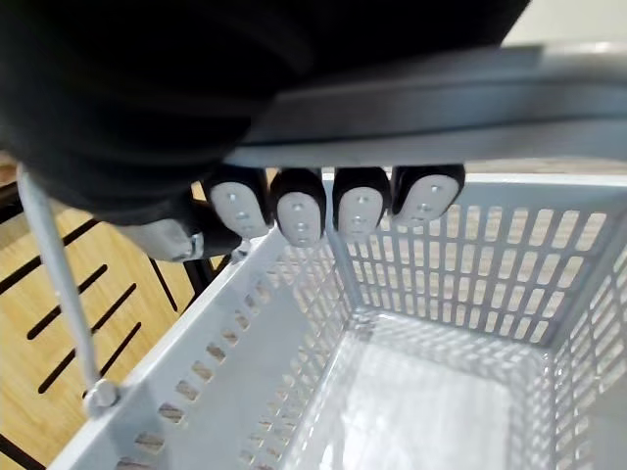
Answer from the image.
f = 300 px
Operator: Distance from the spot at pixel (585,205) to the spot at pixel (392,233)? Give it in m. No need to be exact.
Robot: They're about 0.14 m apart.
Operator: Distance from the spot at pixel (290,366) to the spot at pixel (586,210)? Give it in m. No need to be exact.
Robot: They're about 0.26 m apart.
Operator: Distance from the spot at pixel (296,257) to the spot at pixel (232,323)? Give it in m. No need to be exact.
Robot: They're about 0.09 m apart.
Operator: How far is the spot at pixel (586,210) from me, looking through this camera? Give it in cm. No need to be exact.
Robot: 19 cm, roughly.
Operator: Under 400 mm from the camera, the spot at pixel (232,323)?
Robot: Yes.
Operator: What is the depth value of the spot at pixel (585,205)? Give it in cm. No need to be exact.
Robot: I'd say 19 cm.
